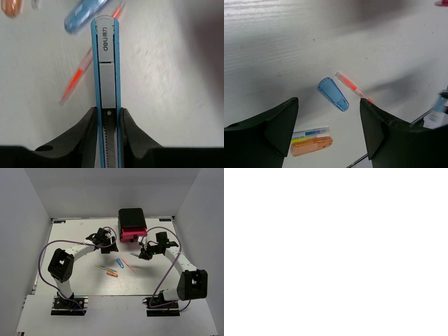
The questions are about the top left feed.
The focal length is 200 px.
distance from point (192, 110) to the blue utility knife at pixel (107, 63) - 0.172 m
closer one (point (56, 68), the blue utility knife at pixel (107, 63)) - the blue utility knife at pixel (107, 63)
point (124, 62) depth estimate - 0.258 m
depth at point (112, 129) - 0.140 m
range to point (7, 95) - 0.266 m
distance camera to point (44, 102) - 0.263 m
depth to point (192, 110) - 0.251 m
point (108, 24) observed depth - 0.119 m
